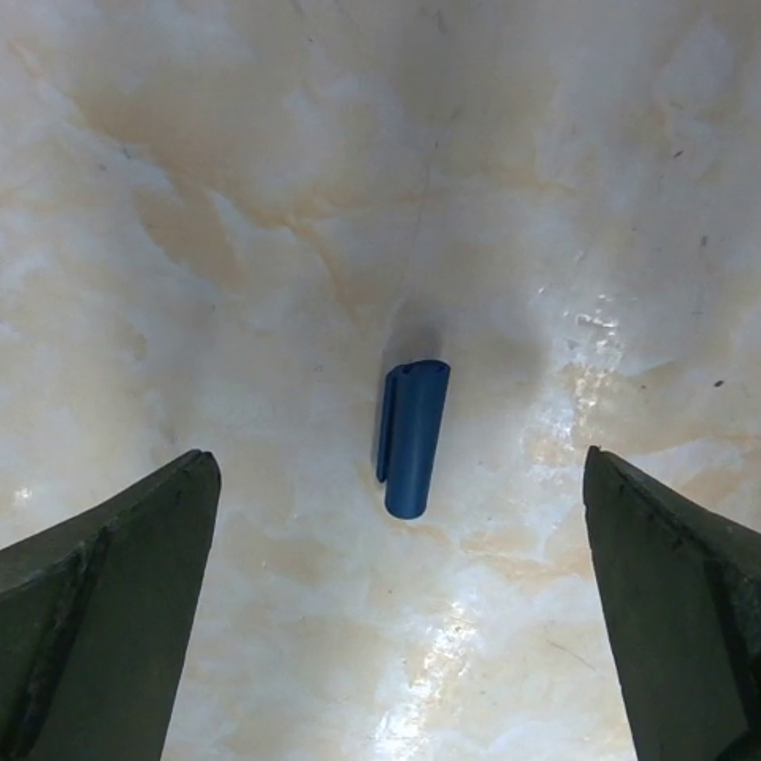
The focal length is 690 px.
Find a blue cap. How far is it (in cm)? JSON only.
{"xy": [413, 428], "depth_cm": 16.4}
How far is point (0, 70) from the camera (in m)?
0.138
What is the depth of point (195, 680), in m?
0.212
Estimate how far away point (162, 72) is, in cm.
13.9
